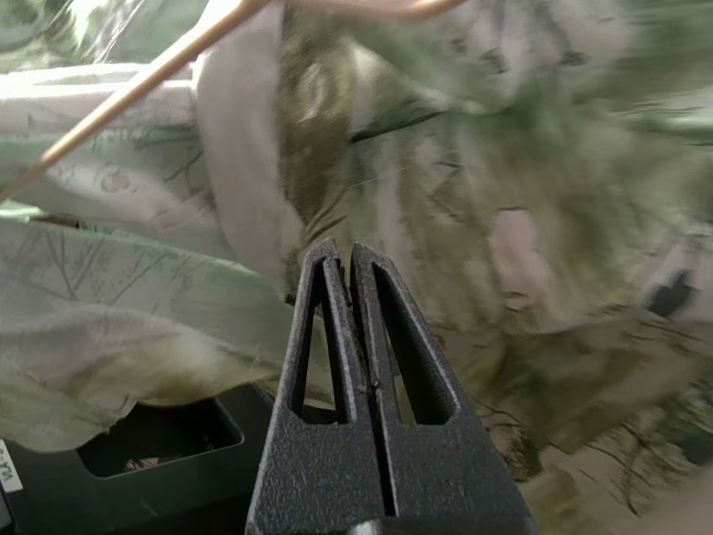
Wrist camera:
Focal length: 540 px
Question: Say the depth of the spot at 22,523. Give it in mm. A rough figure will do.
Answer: 266 millimetres.

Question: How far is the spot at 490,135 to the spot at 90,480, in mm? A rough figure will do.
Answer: 298 millimetres.

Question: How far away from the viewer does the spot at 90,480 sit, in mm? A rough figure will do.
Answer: 309 millimetres.

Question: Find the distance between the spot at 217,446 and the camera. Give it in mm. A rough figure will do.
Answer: 431 millimetres.

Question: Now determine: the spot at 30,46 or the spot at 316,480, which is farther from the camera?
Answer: The spot at 30,46.

